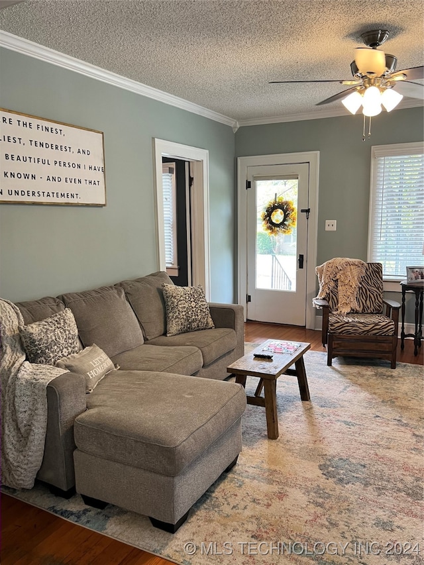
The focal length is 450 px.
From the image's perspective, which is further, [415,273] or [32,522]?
[415,273]

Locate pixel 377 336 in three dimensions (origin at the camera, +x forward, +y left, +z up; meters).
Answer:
(4.02, -1.47, -0.48)

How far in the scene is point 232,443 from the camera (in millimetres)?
2447

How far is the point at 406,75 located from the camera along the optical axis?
2934 millimetres

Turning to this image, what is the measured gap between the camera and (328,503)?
7.28ft

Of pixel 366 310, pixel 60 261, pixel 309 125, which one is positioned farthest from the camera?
pixel 309 125

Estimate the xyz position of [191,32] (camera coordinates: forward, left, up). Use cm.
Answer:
(281, 13, 155)

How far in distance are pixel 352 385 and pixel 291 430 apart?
0.97 m

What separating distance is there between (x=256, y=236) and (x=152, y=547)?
4.26 meters

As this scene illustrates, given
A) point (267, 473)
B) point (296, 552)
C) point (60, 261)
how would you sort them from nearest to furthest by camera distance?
point (296, 552), point (267, 473), point (60, 261)

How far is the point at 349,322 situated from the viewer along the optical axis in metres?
4.07

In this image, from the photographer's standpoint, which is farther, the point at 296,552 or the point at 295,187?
the point at 295,187

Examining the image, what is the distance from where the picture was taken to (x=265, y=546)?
195 cm

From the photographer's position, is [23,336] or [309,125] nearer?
[23,336]

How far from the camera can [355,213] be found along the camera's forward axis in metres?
5.16

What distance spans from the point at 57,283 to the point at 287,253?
3.12 metres

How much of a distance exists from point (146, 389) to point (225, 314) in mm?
1577

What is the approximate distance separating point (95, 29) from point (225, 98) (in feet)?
6.32

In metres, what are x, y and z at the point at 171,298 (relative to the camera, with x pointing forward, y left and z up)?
(3.75, 0.33, -0.13)

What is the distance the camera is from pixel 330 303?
4.54 meters

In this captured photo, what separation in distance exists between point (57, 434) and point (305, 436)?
152 centimetres

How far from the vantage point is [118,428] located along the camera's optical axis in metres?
2.04

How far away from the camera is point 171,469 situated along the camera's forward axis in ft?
6.30
